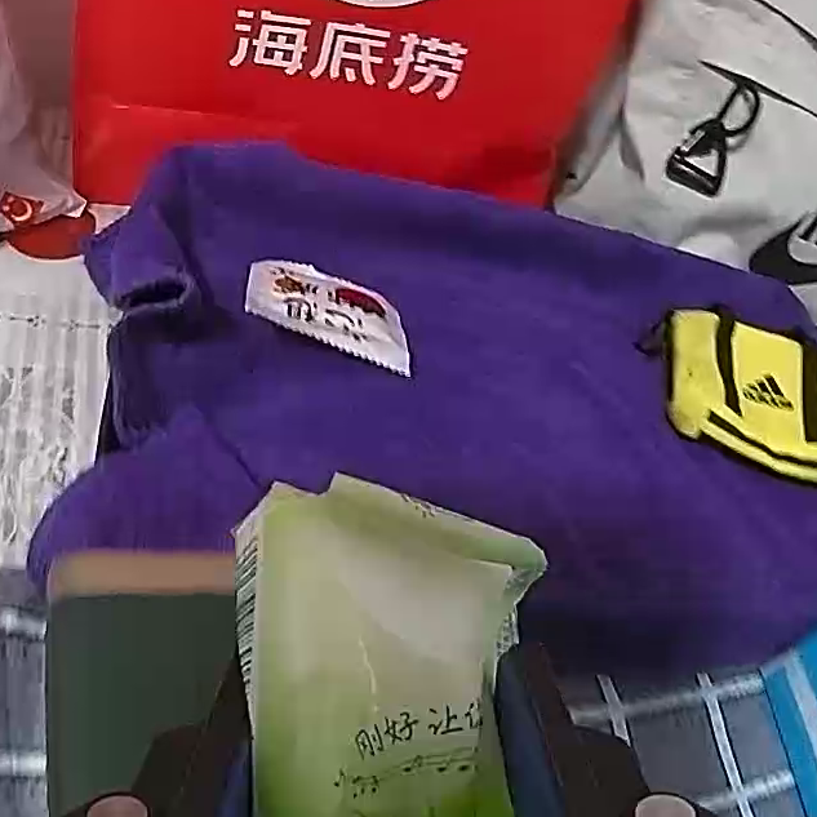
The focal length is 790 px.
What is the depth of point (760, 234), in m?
0.378
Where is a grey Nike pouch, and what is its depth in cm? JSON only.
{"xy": [802, 150], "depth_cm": 35.4}
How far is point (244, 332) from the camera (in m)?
0.296
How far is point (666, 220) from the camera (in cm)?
37.5
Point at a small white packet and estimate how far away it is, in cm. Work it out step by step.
Location: (331, 318)
Edges: (248, 276), (407, 341)
Span in pixels = √((407 − 248)² + (341 − 276)²) = 172 px
Physical span ≈ 6.7 cm
Distance from the camera = focal length × physical span / span in pixels = 790 × 6.7 / 172 = 30.8 cm
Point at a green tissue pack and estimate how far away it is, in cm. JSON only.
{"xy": [389, 756], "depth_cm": 10.0}
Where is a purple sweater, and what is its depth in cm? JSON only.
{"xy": [531, 395], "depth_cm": 32.2}
